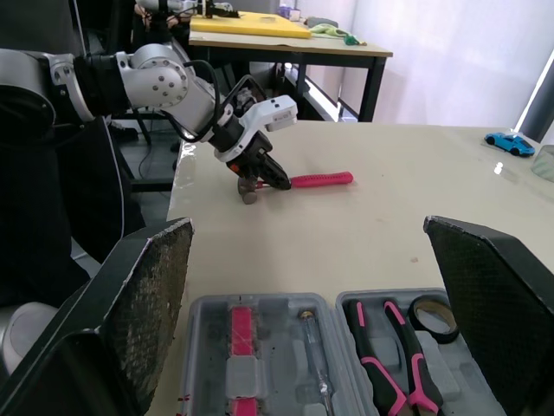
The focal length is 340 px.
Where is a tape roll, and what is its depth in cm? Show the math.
Location: (429, 312)
Opposite edges: (422, 295), (441, 343)
Apparent size = sqrt((441 - 422)^2 + (343 - 295)^2) = 52 px
Real size: about 4.4 cm
Distance = focal length * real size / apparent size = 340 * 4.4 / 52 = 28.8 cm
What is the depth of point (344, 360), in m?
0.258
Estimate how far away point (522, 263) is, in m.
0.067
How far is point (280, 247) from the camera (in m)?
0.387
